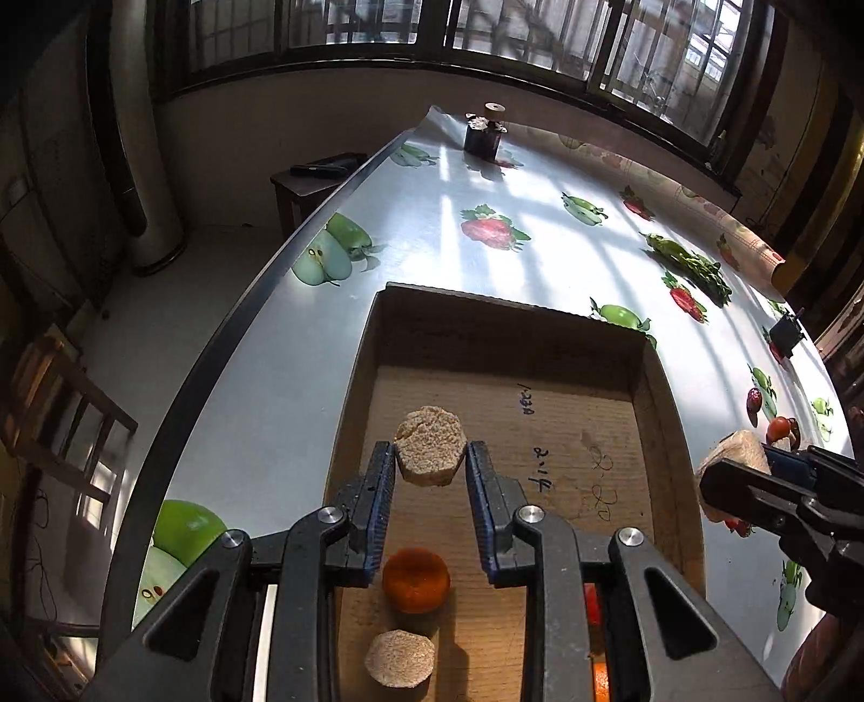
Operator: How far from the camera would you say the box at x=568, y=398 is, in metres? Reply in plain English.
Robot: The distance between the lens and the box at x=568, y=398 is 0.211 metres.
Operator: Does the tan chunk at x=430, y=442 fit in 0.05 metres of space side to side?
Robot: Yes.
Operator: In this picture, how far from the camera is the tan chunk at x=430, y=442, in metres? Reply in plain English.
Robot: The tan chunk at x=430, y=442 sits 0.098 metres from the camera.
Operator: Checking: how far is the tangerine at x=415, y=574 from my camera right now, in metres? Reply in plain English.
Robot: Measured from the camera, the tangerine at x=415, y=574 is 0.120 metres away.
